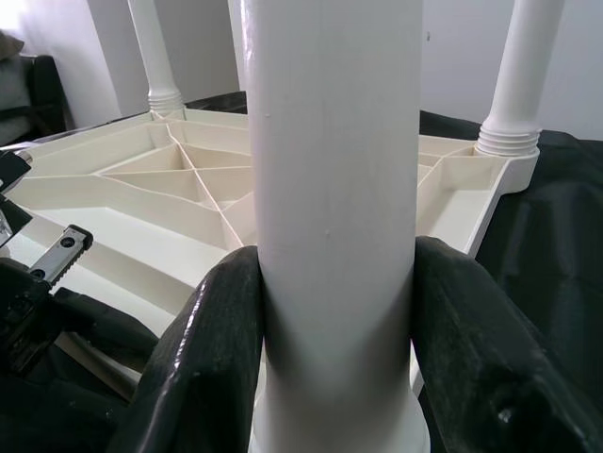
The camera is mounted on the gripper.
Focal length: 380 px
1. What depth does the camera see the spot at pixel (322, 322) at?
3.0 inches.
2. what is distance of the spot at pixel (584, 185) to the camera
14.6 inches.
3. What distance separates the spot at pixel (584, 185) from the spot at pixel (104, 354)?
17.1 inches.
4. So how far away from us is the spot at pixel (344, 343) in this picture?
3.0 inches.
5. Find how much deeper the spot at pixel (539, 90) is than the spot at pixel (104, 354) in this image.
3.7 inches.
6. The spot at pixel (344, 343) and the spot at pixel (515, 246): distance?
9.8 inches.
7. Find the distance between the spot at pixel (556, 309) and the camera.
8.7 inches.
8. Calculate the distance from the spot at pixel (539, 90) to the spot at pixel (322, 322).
12.6 inches.
